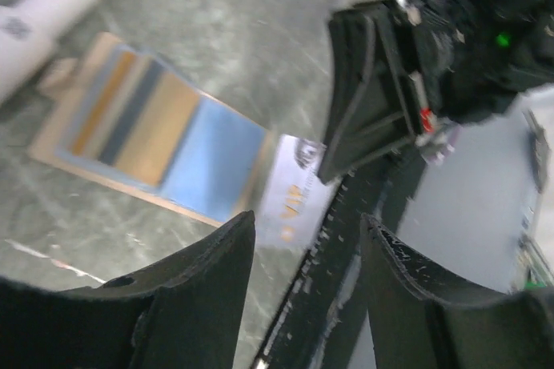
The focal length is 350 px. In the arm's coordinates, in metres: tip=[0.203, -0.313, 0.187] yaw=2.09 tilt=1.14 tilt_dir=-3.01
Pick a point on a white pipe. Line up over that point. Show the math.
White pipe: at (23, 28)
Spot straight below the gripper: (177, 217)
Gap right in the picture ≈ -0.107 m
Gap up in the picture ≈ 0.109 m
Picture right, in the arm's axes = (cos(yaw), sin(yaw)) = (cos(2.09), sin(2.09)) = (-0.496, 0.868)
Picture up, in the arm's axes = (-sin(yaw), cos(yaw)) = (-0.868, -0.496)
Move = gap right × picture right + gap up × picture up = -0.107 × (-0.496, 0.868) + 0.109 × (-0.868, -0.496) = (-0.042, -0.147) m
Goal = tip + move = (0.203, -0.313) + (-0.042, -0.147) = (0.161, -0.460) m
Length of the move = √((-0.042)² + (-0.147)²) = 0.153 m
Lined up before moving (within 0.02 m)? 0.153 ≥ 0.02, so no
